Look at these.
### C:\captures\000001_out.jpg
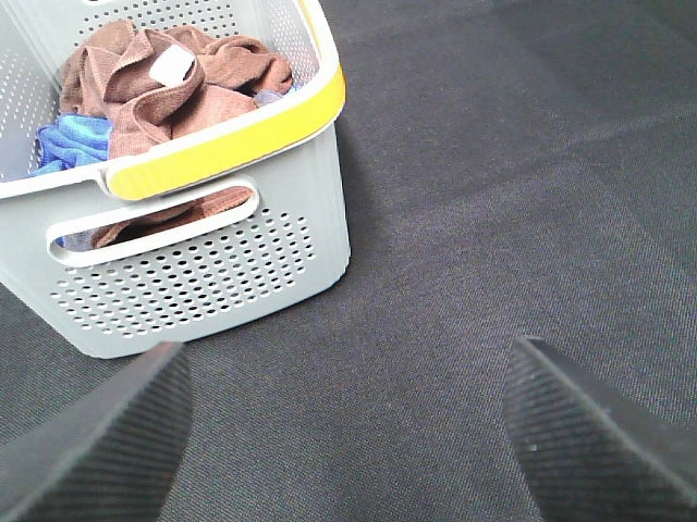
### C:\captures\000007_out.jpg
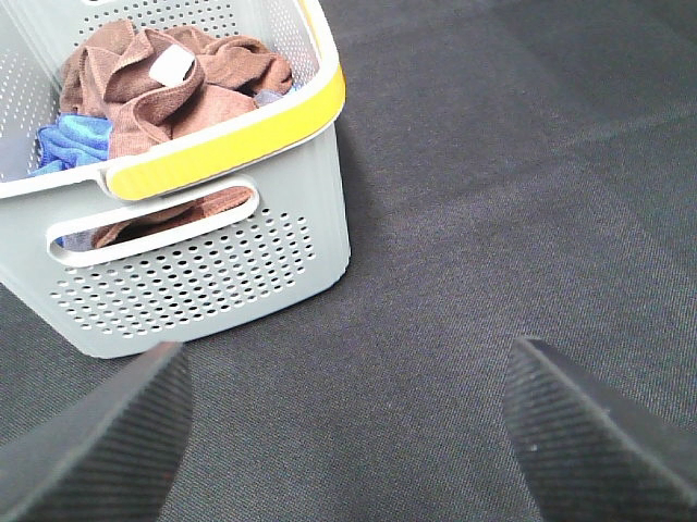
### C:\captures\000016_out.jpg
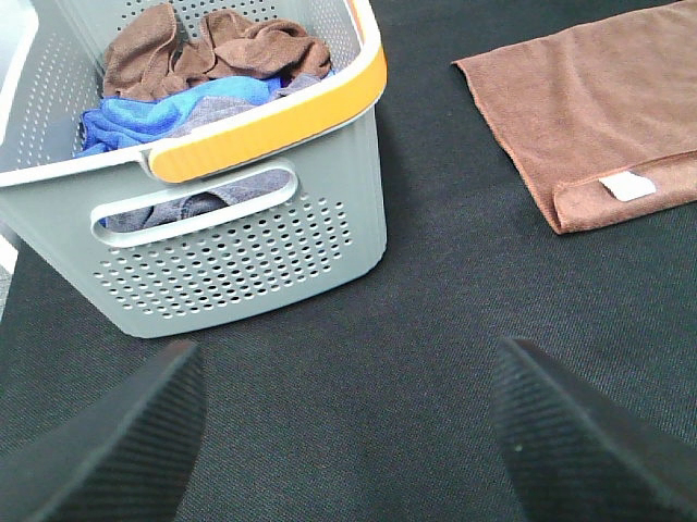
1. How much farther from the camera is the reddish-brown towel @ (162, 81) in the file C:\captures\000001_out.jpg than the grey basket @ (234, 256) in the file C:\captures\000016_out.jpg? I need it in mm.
86 mm
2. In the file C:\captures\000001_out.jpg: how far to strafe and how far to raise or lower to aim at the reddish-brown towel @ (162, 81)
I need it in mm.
left: 148 mm, up: 33 mm
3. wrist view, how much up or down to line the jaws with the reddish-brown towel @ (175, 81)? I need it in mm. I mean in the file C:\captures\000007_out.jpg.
up: 34 mm
